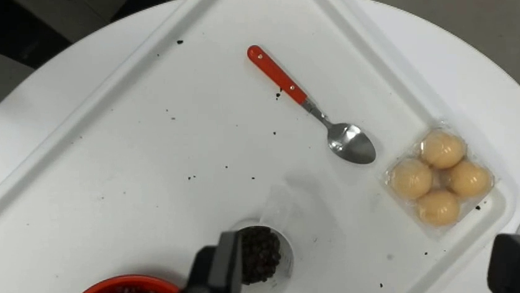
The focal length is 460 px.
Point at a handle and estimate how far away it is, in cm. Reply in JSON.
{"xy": [256, 56], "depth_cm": 52.1}
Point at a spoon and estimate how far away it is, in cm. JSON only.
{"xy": [350, 144], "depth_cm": 53.9}
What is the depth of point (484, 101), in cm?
57.1
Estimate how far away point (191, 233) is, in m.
0.543
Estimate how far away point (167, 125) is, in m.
0.528
